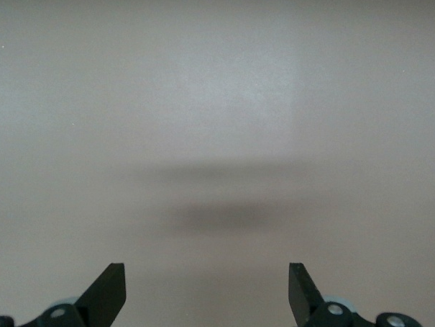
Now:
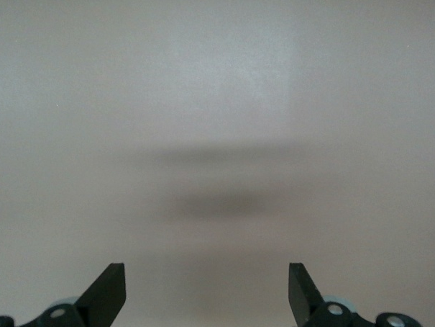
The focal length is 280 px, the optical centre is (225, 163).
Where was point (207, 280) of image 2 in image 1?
[211, 295]
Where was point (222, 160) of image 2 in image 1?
[228, 177]
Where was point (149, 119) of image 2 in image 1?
[159, 137]
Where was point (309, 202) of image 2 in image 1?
[312, 219]
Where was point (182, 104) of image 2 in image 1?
[191, 124]
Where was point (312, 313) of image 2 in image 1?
on the gripper
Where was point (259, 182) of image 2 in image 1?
[263, 199]
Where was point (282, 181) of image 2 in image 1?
[285, 197]
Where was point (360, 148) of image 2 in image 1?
[360, 167]
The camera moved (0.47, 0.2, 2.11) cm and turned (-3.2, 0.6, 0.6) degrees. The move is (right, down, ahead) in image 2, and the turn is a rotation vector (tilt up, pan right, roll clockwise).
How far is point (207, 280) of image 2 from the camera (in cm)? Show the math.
Same point in image 1: (211, 295)
Lens distortion: small
Without the rotation = (211, 295) rotated by (3.2, -0.6, -0.6) degrees = (210, 277)
Parallax in x = 210 - 207 = 3 px, too small to triangulate
Depth: about 51.4 cm
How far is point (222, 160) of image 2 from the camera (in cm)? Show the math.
Same point in image 1: (228, 177)
Lens distortion: small
Without the rotation = (228, 177) rotated by (3.2, -0.6, -0.6) degrees = (225, 161)
Parallax in x = 225 - 222 = 3 px, too small to triangulate
Depth: about 47.2 cm
